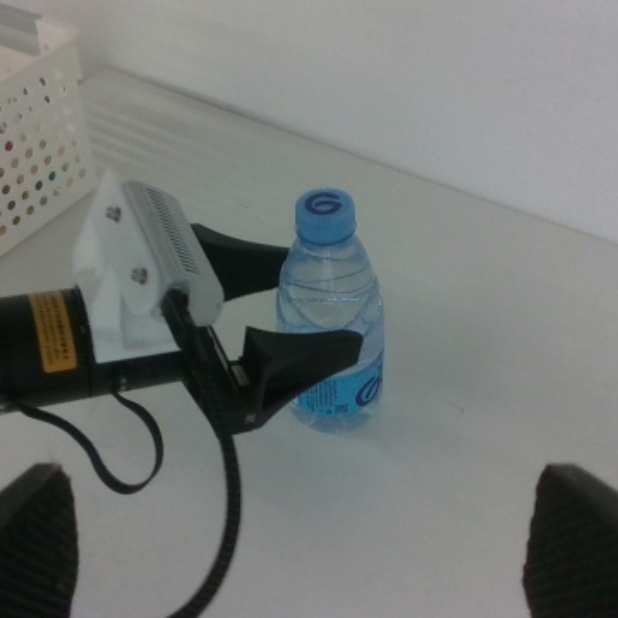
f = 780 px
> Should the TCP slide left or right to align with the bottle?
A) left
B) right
B
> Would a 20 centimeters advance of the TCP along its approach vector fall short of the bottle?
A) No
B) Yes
B
